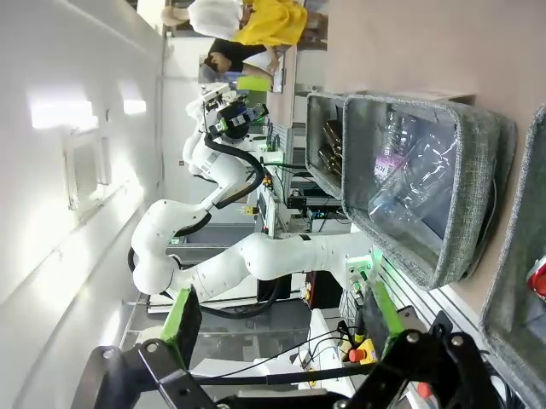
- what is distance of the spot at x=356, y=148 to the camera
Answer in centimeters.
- 53.5cm
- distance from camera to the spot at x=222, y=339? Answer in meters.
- 3.362m
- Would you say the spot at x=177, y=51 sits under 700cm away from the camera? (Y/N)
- Y
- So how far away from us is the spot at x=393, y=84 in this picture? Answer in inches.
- 20.6in
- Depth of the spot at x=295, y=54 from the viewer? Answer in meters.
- 2.063m
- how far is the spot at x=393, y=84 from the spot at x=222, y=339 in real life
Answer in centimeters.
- 343.2cm
